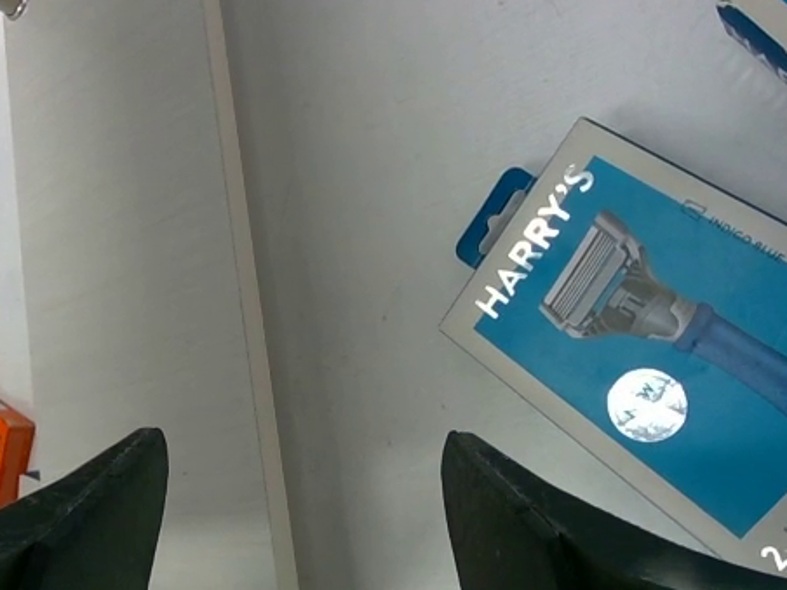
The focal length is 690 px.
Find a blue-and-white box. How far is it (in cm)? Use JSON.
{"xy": [678, 328], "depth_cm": 26.1}
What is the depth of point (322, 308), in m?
0.403
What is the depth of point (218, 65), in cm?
38.1
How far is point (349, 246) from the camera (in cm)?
39.5
